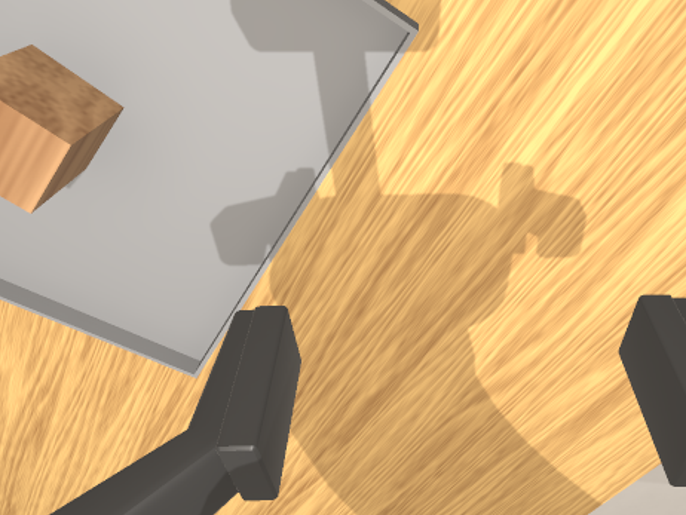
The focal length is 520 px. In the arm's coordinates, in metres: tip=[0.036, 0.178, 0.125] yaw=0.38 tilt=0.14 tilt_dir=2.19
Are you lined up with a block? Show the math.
Block: pixel (23, 125)
Where the gripper would land: (442, 115)
Error right in the picture ~ -0.145 m
Error up in the picture ~ 0.014 m
Picture right, in the arm's axes = (cos(yaw), sin(yaw)) = (cos(0.38), sin(0.38)) = (0.929, 0.371)
Picture up, in the arm's axes = (-sin(yaw), cos(yaw)) = (-0.371, 0.929)
Move = error right * picture right + error up * picture up = -0.145 * (0.929, 0.371) + 0.014 * (-0.371, 0.929) = (-0.140, -0.041) m
New position = tip + move = (0.036, 0.178) + (-0.140, -0.041) = (-0.104, 0.137) m
Distance to move = sqrt((-0.140)**2 + (-0.041)**2) = 0.146 m
Lined up (within 0.02 m)? 0.146 >= 0.02, so no
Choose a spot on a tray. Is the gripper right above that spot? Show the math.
Tray: pixel (189, 77)
Where the gripper would land: (442, 115)
Error right in the picture ~ -0.102 m
Error up in the picture ~ 0.018 m
Picture right, in the arm's axes = (cos(yaw), sin(yaw)) = (cos(0.38), sin(0.38)) = (0.929, 0.371)
Picture up, in the arm's axes = (-sin(yaw), cos(yaw)) = (-0.371, 0.929)
Move = error right * picture right + error up * picture up = -0.102 * (0.929, 0.371) + 0.018 * (-0.371, 0.929) = (-0.101, -0.021) m
New position = tip + move = (0.036, 0.178) + (-0.101, -0.021) = (-0.065, 0.157) m
Distance to move = sqrt((-0.101)**2 + (-0.021)**2) = 0.103 m
Lined up (within 0.02 m)? 0.103 >= 0.02, so no
